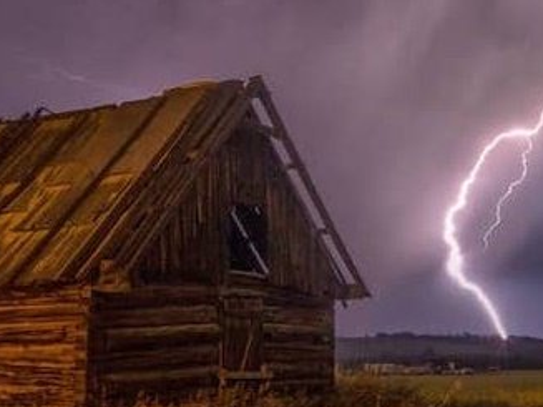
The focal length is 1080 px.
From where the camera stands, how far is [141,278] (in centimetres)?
1571

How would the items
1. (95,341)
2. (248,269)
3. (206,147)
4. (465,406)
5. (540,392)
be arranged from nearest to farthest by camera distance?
(95,341)
(206,147)
(248,269)
(465,406)
(540,392)

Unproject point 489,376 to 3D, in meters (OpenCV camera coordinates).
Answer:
(14.64, 11.64, 72.73)

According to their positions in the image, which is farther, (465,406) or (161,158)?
(465,406)

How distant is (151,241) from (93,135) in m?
3.93

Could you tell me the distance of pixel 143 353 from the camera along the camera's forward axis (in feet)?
50.8

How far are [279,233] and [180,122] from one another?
9.44 ft

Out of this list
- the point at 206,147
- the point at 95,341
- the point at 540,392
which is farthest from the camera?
the point at 540,392

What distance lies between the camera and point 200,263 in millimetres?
16901

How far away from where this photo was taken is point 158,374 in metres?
15.7

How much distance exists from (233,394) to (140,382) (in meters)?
1.36

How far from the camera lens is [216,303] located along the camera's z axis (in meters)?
17.2

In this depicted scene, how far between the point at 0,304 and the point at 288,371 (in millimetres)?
5545

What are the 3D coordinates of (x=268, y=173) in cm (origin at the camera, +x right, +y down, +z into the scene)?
(-6, -53, 1940)

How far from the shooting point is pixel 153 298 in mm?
15887

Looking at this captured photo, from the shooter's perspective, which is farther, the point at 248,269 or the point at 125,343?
the point at 248,269

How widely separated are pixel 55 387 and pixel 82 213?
2754mm

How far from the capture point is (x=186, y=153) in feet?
56.7

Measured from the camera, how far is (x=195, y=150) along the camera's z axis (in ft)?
57.3

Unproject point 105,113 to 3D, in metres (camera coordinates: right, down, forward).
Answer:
(-3.00, -1.61, 19.51)

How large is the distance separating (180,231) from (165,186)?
73cm

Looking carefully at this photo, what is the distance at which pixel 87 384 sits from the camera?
14510 millimetres

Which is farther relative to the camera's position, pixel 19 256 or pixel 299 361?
pixel 299 361
